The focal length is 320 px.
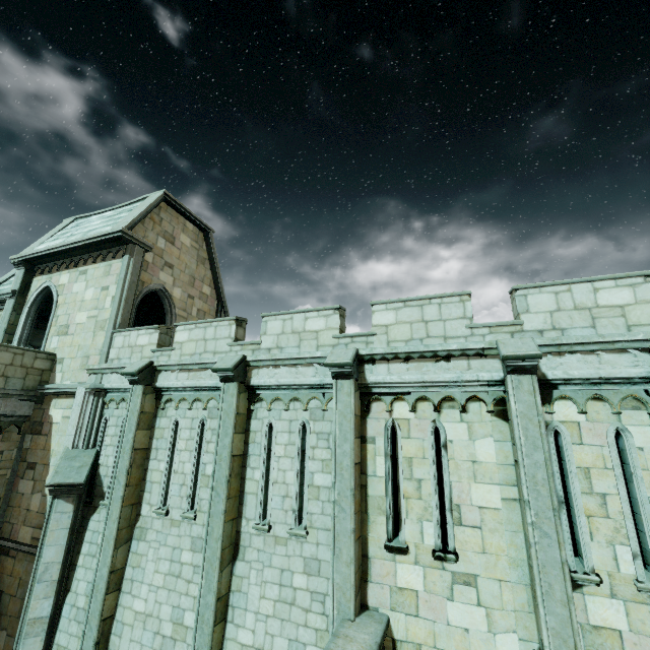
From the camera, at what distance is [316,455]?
25.9 feet

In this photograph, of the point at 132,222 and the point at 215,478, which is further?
the point at 132,222

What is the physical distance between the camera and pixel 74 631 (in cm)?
870

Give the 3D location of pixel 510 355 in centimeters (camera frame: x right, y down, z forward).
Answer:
(350, 59, 614)

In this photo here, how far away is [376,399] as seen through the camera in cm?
780

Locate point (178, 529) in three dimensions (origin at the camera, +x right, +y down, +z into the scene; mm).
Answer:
(-3916, 5461, 8672)

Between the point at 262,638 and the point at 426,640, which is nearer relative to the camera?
the point at 426,640

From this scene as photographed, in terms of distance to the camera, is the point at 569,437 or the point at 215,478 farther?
the point at 215,478

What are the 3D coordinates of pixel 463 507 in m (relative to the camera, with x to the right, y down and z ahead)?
(2.80, 3.68, 6.56)

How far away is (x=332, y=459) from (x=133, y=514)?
642cm

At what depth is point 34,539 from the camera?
399 inches

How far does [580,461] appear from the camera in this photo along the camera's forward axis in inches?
241

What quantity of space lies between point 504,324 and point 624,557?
4.41 m

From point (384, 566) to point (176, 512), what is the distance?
5.68m

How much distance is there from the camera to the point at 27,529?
34.0 feet

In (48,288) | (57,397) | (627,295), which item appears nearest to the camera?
(627,295)

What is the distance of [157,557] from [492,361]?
9757mm

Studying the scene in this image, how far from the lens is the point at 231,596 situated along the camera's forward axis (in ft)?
25.0

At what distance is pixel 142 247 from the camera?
42.0 feet

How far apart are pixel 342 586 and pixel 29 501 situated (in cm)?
1093

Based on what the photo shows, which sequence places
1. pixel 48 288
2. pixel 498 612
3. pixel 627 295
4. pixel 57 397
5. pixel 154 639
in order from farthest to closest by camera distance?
pixel 48 288, pixel 57 397, pixel 154 639, pixel 627 295, pixel 498 612

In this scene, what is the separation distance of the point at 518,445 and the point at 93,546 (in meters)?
11.6

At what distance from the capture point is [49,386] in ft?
37.6
